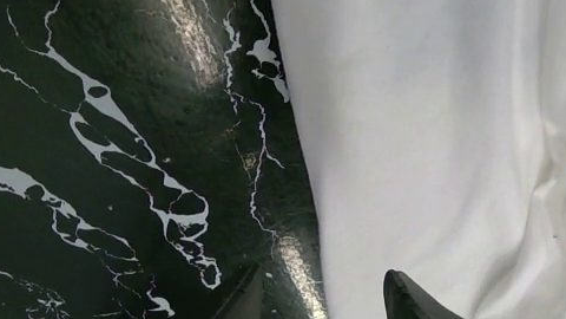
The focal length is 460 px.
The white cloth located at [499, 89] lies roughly 4.1 in from the fingertips.
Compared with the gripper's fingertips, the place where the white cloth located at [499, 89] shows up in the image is higher.
